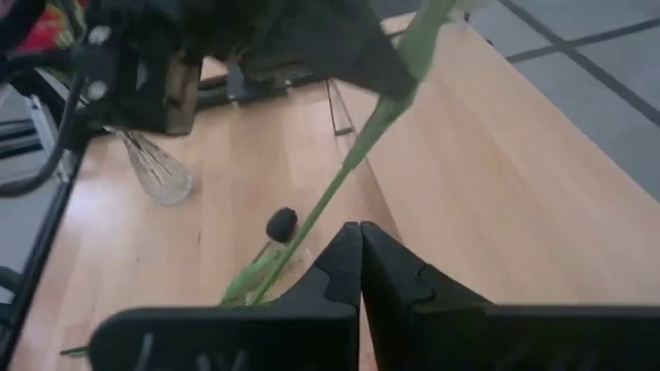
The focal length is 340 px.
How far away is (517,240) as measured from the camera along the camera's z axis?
25.7 centimetres

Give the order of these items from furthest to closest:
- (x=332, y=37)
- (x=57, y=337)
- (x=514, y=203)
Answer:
(x=57, y=337)
(x=514, y=203)
(x=332, y=37)

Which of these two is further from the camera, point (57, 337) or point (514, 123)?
point (57, 337)

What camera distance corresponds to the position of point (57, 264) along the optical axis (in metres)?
0.476

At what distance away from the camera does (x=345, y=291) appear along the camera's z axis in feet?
0.209

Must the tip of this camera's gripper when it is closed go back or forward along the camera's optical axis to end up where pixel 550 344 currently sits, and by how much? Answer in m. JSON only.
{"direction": "back", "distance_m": 0.074}

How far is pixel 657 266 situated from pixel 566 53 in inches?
89.19

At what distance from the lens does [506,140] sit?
317 millimetres

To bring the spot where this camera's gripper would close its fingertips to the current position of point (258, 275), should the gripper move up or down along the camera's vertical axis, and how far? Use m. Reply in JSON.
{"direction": "down", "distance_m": 0.096}

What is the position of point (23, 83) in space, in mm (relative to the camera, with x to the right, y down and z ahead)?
(-493, -159, 535)

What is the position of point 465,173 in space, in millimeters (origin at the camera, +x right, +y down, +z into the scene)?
(123, -8, 301)

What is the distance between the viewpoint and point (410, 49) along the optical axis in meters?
0.166

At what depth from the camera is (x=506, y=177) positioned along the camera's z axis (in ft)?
0.959

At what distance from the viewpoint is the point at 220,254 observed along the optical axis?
17.75 inches

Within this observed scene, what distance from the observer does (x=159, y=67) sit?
0.433 ft

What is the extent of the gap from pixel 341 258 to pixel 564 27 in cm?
273.4

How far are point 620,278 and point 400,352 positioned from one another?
0.253m

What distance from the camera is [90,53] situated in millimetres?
126

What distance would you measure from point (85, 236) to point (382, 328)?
56.9 centimetres

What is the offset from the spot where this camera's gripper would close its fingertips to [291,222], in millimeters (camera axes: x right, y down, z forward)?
(-59, 33, 331)

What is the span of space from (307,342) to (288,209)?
417 mm

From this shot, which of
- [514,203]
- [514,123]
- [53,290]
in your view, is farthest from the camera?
[53,290]

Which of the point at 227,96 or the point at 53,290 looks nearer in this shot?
the point at 53,290

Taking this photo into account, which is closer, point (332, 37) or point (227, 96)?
point (332, 37)

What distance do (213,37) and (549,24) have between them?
8.855ft

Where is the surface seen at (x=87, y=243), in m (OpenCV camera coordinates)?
(-0.358, 0.091, 0.492)

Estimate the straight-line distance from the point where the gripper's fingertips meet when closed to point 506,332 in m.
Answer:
0.075
